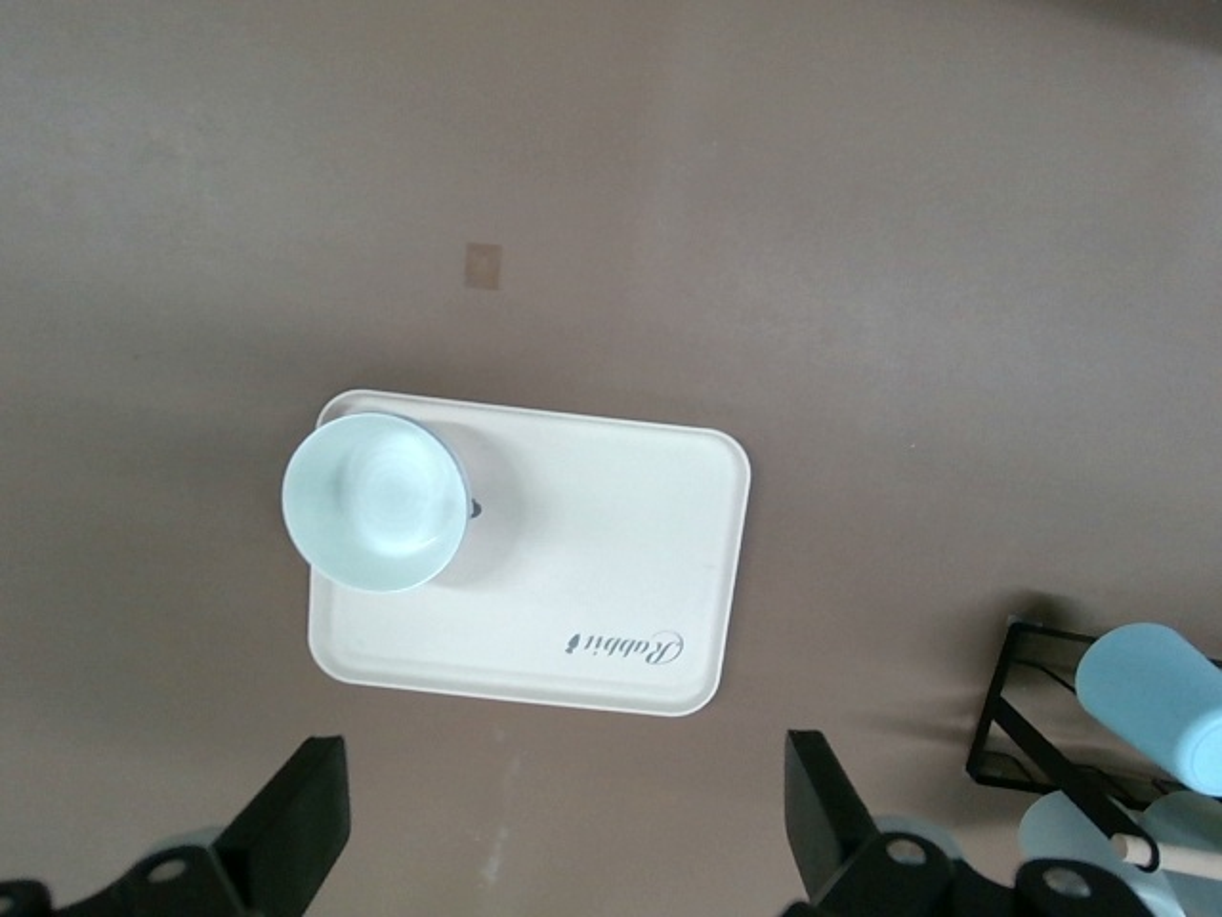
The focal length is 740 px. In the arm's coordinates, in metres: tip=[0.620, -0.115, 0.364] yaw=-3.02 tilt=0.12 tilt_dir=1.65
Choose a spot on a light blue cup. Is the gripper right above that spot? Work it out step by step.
Light blue cup: at (375, 497)
Where the gripper would land: (604, 445)
Gap right in the image ≈ -0.161 m
Gap up in the image ≈ -0.029 m
Image right, in the arm's axes = (cos(yaw), sin(yaw)) = (cos(-3.02), sin(-3.02)) = (-0.993, -0.121)
Image up, in the arm's axes = (-sin(yaw), cos(yaw)) = (0.121, -0.993)
Move = gap right × image right + gap up × image up = -0.161 × (-0.993, -0.121) + (-0.029) × (0.121, -0.993) = (0.156, 0.048) m
Target = tip + move = (0.620, -0.115) + (0.156, 0.048) = (0.776, -0.067) m
Length of the move = √(0.156² + 0.048²) = 0.163 m
Lined up (within 0.02 m)? 0.163 ≥ 0.02, so no
